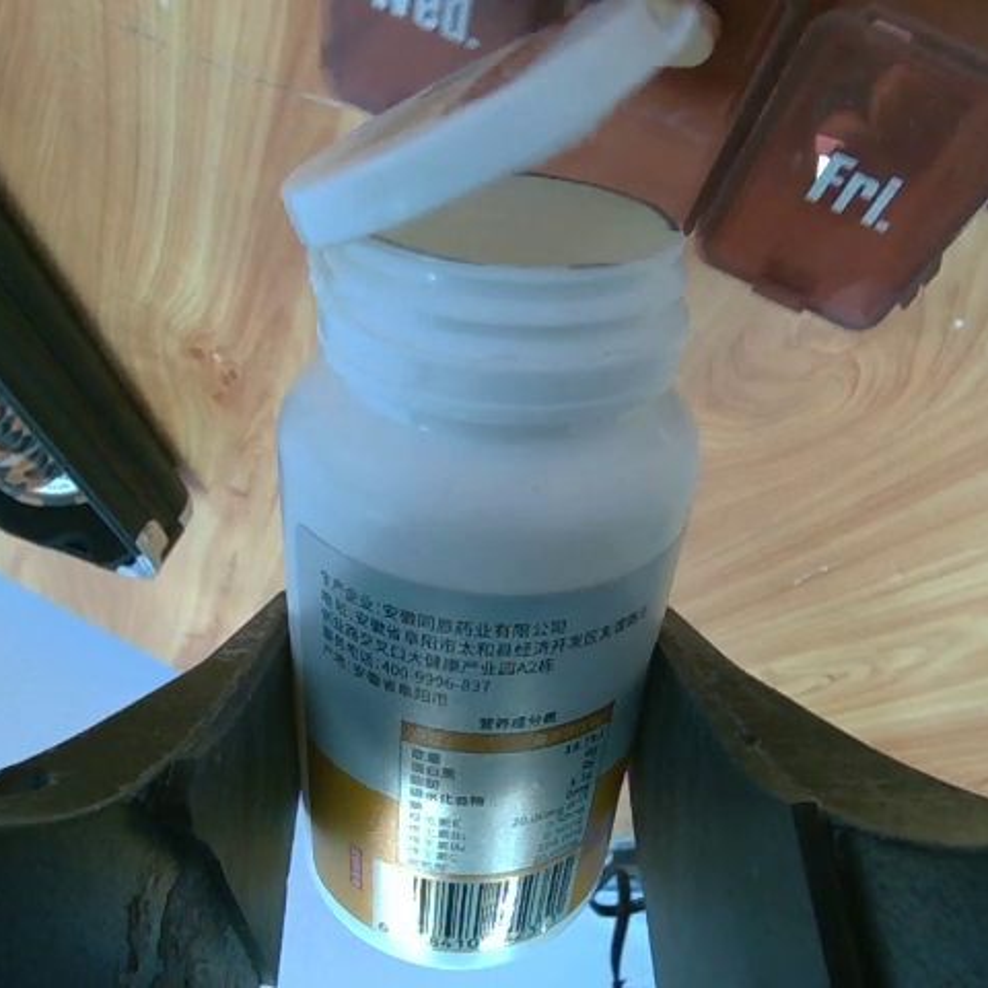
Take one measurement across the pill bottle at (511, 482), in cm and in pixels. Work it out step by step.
Actual size ≈ 4.4 cm
Opposite edges: (281, 475), (694, 489)
Size in the image = √((694 − 281)² + (489 − 475)²) = 413 px
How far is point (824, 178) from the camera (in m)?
0.106
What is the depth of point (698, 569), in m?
0.234
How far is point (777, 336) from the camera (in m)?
0.160
